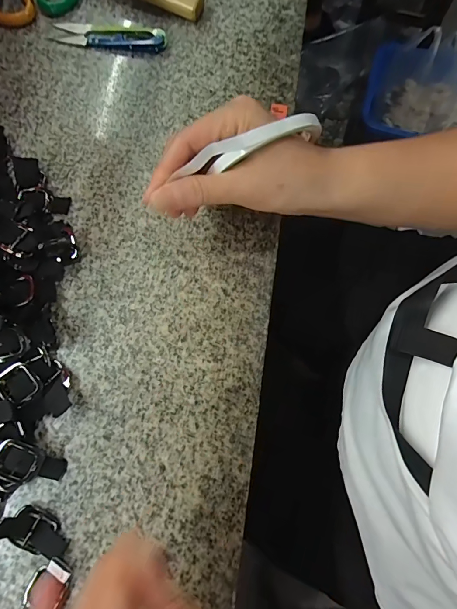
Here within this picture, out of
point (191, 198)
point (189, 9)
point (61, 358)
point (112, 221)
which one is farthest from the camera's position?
point (189, 9)

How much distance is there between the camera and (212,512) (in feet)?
0.800

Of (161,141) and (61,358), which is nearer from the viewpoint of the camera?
(61,358)

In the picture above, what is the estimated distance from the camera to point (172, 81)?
0.340 metres

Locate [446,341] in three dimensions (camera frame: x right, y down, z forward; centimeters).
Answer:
(16.4, 2.8, 26.3)

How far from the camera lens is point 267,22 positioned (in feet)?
1.160

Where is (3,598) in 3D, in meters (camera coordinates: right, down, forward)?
(-0.150, 0.196, 0.233)

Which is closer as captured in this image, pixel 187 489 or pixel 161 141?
pixel 187 489

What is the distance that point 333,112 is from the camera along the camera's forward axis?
1.207 m

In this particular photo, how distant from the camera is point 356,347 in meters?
0.450

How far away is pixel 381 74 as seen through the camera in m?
1.122

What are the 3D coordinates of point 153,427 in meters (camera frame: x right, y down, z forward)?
(-0.055, 0.091, 0.258)

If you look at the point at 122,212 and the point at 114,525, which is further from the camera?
the point at 122,212

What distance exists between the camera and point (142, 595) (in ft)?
0.534

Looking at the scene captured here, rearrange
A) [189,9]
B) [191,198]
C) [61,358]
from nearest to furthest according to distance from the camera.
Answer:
1. [191,198]
2. [61,358]
3. [189,9]

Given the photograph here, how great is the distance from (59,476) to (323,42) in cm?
125.5

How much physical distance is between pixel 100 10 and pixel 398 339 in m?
0.439

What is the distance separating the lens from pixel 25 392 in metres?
0.252

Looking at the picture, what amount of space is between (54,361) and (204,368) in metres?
0.116

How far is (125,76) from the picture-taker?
342 millimetres

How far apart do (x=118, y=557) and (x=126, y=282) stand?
7.35 inches

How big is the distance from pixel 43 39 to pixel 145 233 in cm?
24.5

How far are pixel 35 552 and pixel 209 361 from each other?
174 mm
